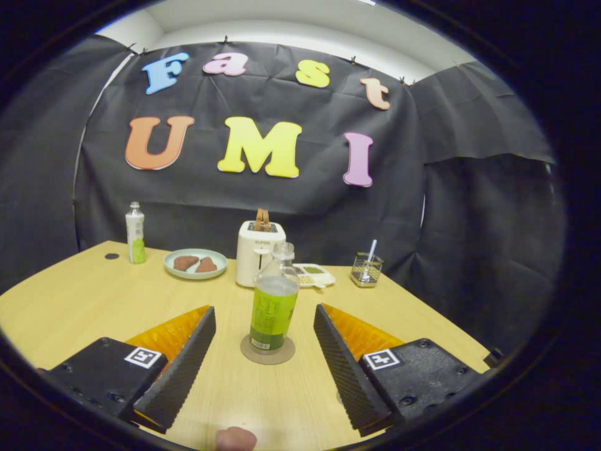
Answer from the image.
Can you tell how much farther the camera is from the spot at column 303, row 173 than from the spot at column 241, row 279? Estimated 30.6 cm.
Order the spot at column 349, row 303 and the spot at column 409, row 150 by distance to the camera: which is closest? The spot at column 349, row 303, by the look of it.
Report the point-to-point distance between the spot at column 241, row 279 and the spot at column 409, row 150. It comes to 103.6 cm.
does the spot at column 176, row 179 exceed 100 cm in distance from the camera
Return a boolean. false
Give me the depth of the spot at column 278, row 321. About 24.1 cm from the camera.
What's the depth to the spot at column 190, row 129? 63.7 cm, roughly.
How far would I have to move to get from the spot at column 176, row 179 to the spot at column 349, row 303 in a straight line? Looks like 76.6 cm.
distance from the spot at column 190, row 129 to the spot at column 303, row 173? Estimated: 51.8 cm.
